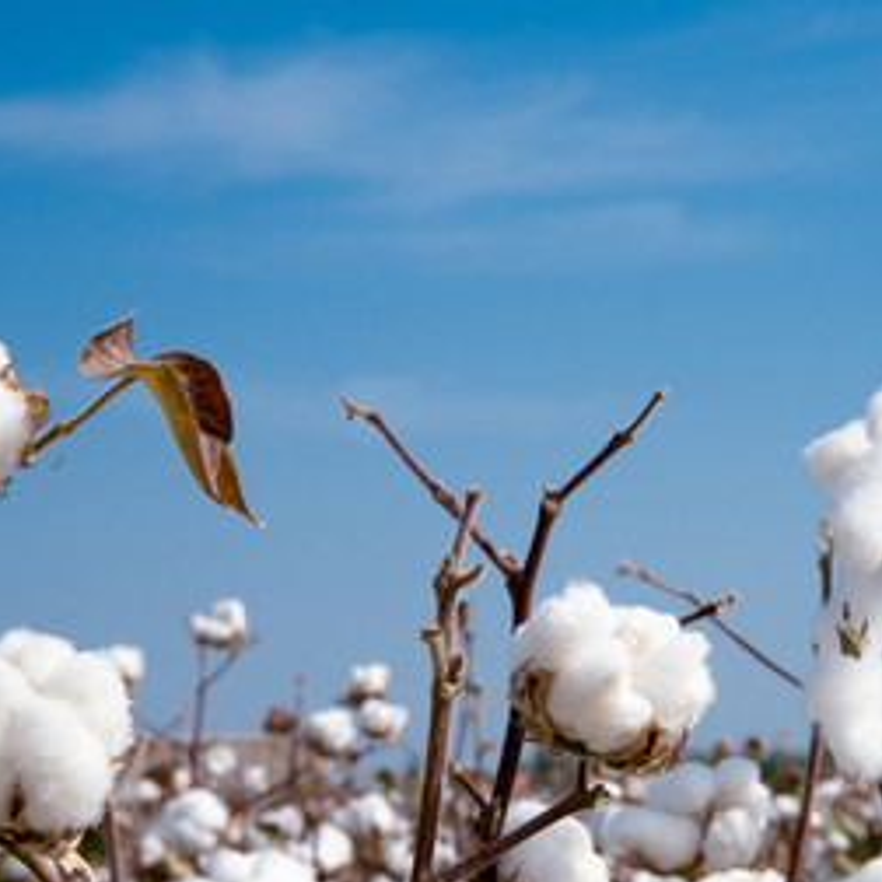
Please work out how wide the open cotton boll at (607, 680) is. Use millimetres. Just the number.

66

